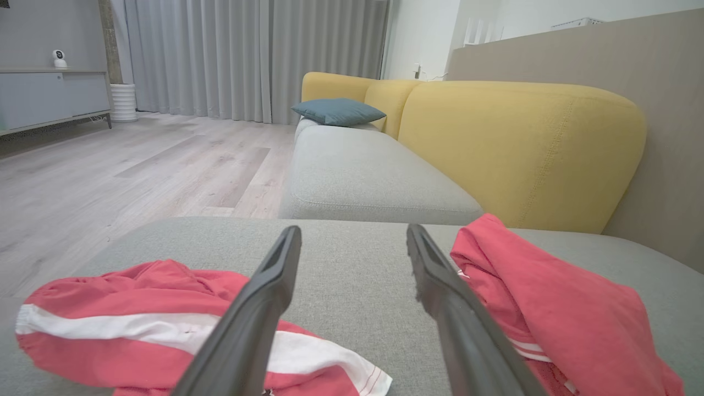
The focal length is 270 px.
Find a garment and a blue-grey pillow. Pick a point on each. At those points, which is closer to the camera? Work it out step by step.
Garment: pixel (113, 329), depth ~ 19.0 cm
Blue-grey pillow: pixel (341, 111), depth ~ 167.1 cm
Compare the depths: 19.0 < 167.1
Closer to the camera: garment
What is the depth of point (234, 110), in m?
3.45
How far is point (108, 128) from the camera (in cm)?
236.6
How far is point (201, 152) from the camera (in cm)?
202.8
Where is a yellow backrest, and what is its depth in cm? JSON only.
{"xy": [536, 144], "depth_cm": 64.4}
